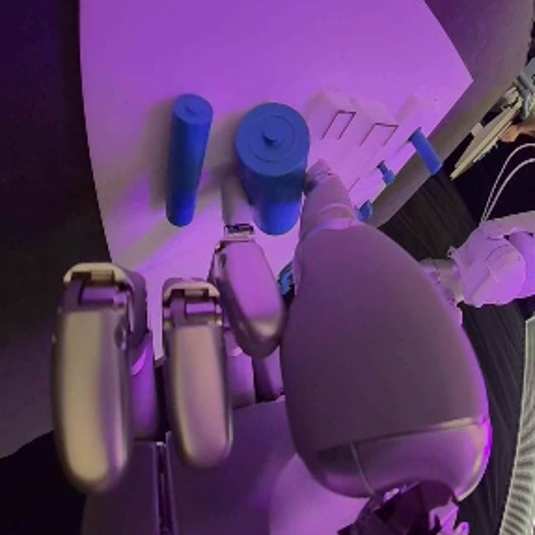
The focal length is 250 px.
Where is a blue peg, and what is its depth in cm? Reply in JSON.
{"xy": [189, 159], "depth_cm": 8.7}
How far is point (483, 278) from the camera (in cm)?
31.5
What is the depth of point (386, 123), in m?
0.16
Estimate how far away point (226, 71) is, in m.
0.09
